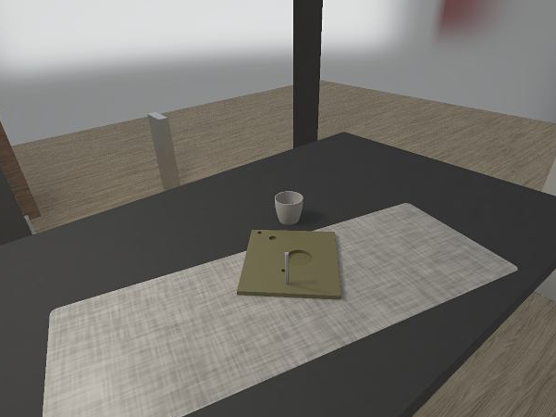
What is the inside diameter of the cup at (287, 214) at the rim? 5.1 cm.
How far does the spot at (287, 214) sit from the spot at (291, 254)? 9.3 cm.
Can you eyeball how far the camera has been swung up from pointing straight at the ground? 60 deg.
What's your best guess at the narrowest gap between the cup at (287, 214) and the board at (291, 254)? 2.8 cm.
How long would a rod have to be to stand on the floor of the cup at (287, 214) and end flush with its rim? 4.4 cm.
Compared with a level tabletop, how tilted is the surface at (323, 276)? 0 deg.
